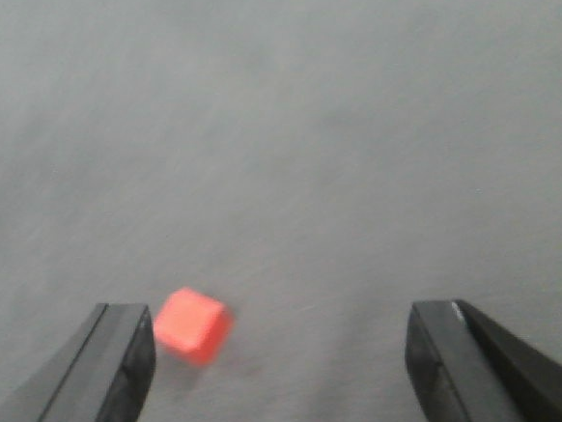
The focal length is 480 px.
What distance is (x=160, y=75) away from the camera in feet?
1.80

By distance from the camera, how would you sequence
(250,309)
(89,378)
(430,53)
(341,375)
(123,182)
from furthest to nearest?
(430,53) → (123,182) → (250,309) → (341,375) → (89,378)

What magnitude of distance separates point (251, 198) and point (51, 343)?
0.20 meters

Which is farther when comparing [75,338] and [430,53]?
[430,53]

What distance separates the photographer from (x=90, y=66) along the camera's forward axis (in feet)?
1.90

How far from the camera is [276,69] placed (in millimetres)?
529

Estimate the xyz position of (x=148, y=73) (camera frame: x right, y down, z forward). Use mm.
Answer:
(-154, -160, 556)

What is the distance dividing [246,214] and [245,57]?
220 millimetres

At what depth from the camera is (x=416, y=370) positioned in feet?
0.37

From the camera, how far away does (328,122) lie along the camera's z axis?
473 mm

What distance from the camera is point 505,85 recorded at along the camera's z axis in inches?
18.42

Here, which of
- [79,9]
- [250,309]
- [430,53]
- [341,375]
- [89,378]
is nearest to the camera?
[89,378]

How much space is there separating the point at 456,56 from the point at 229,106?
0.24 m

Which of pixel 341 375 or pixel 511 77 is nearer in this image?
pixel 341 375

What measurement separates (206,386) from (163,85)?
1.121ft

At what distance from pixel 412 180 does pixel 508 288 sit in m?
0.12

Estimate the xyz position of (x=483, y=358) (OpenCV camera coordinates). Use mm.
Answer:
(40, 29, 97)

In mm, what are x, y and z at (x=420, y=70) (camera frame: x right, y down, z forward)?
(144, -146, 497)

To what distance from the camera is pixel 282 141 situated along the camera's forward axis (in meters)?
0.47

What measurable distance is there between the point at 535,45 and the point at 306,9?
0.26 meters

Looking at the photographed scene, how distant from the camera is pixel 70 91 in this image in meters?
0.56

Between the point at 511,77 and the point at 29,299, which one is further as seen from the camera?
the point at 511,77

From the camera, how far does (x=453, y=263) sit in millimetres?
369
